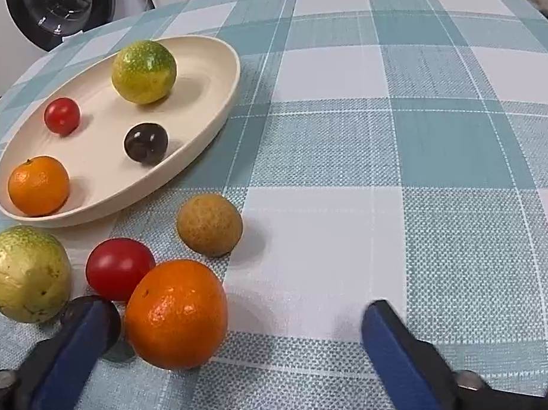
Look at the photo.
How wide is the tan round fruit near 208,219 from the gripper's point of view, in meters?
Approximately 0.027 meters
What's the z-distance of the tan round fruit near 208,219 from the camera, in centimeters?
Approximately 14.6 centimeters
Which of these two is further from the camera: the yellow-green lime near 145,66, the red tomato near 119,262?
The yellow-green lime
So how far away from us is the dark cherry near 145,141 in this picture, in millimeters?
Approximately 201 millimeters
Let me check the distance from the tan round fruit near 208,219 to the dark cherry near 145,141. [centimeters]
Approximately 8.0 centimeters
